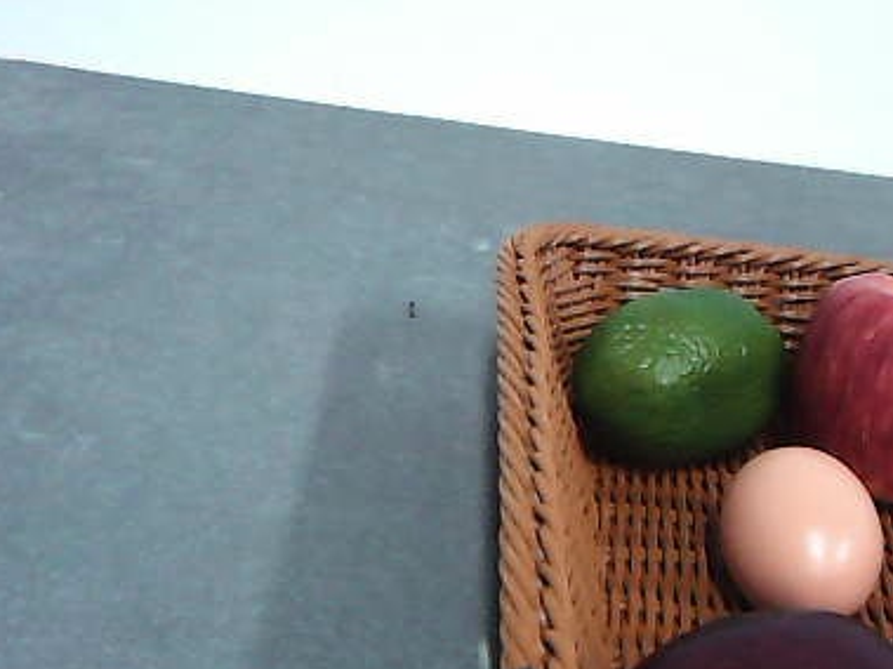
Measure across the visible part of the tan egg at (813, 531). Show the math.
True span: about 4.3 cm
Edges: (719, 531), (882, 531)
Span in pixels = 882 - 719 = 163 px
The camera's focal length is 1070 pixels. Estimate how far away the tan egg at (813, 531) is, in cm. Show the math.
Depth = focal length * true span / span in pixels = 1070 * 4.3 / 163 = 28.2 cm
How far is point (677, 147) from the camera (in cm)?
73.3
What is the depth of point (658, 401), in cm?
33.6
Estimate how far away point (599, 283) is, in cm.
40.4
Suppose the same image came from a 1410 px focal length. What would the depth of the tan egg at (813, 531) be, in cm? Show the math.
Depth = focal length * true span / span in pixels = 1410 * 4.3 / 163 = 37.2 cm
